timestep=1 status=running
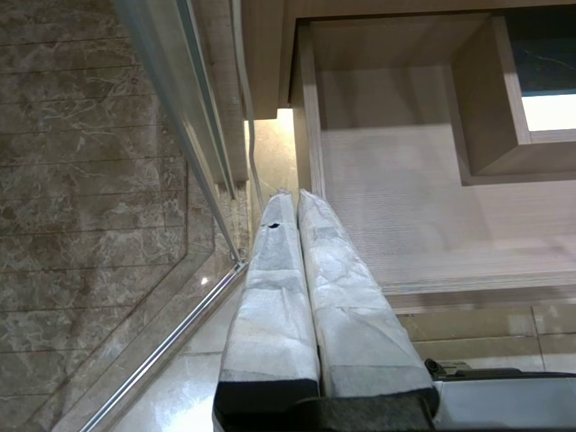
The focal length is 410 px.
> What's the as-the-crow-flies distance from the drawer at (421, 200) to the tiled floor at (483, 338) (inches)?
14.5
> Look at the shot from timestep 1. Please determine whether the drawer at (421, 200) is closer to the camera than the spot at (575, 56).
yes
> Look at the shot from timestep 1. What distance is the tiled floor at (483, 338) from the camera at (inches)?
31.4
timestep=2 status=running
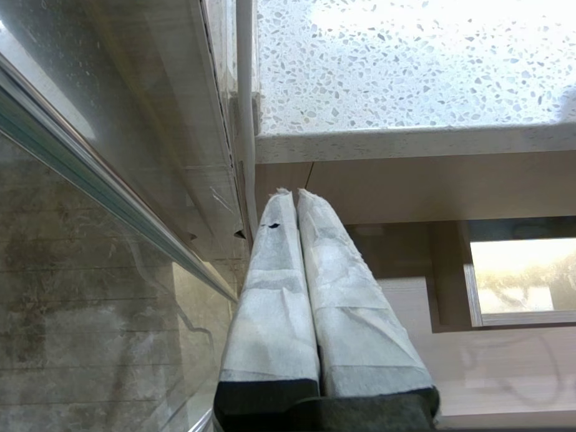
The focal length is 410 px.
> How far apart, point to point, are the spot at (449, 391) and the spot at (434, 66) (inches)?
25.8
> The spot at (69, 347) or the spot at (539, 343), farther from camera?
spot at (69, 347)
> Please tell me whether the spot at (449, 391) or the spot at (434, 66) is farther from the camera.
spot at (449, 391)
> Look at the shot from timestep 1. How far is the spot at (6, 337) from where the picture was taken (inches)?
27.9
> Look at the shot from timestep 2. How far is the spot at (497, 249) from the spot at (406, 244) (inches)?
7.9
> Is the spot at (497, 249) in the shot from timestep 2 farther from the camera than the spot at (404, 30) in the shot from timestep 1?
yes
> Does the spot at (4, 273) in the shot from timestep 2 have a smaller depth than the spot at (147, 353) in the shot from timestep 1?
no
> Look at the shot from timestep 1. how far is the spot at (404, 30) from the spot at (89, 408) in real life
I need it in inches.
31.4
